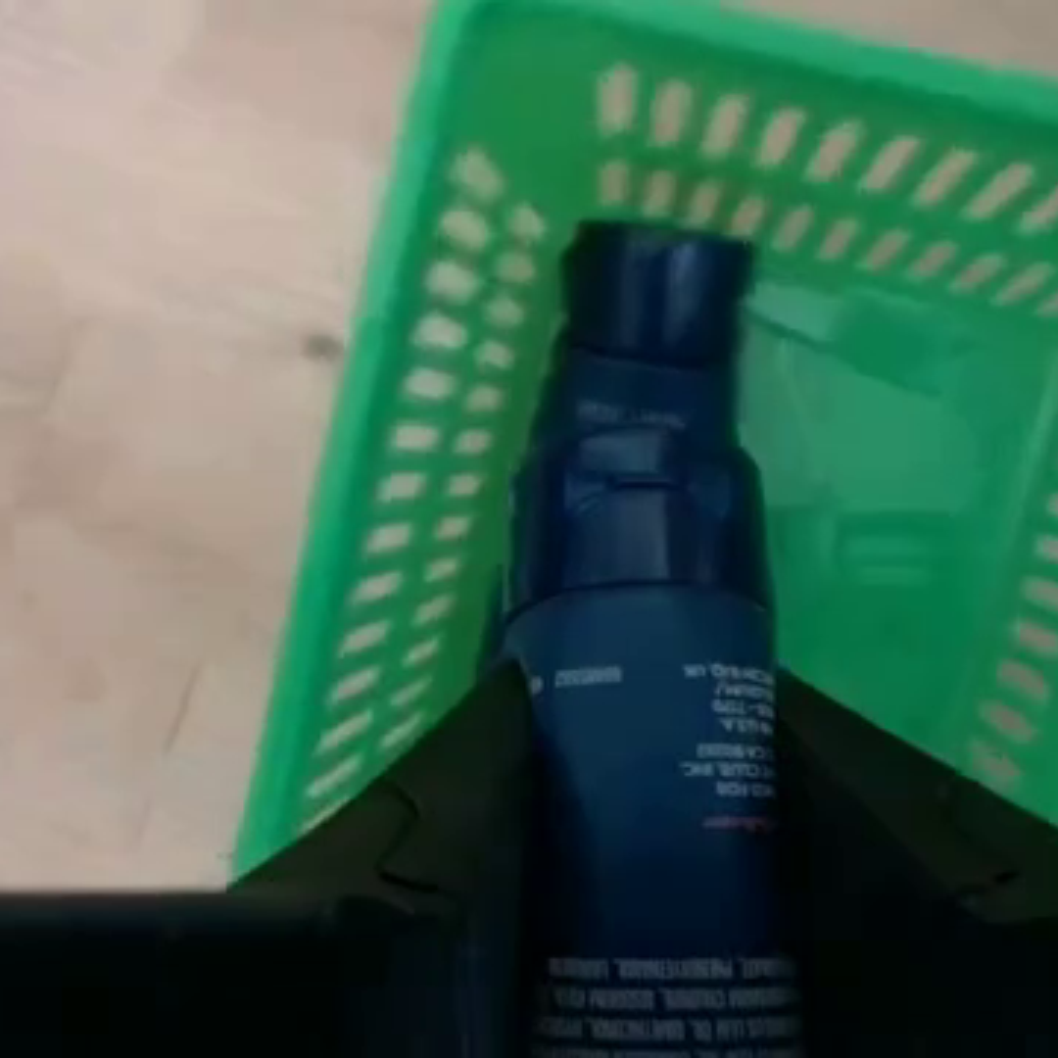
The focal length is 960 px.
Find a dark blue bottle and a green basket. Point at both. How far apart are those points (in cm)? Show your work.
Dark blue bottle: pixel (639, 615), depth ≈ 9.0 cm
Green basket: pixel (1006, 357), depth ≈ 15.8 cm
Gap in the image plane ≈ 7.8 cm
Depth gap = 15.8 - 9.0 = 6.8 cm
Total distance = sqrt(gap in the image plane^2 + depth gap^2) = sqrt(7.8^2 + 6.8^2) = 10.3 cm
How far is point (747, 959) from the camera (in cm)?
8.0
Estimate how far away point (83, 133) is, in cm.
16.8
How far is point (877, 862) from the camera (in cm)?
6.7
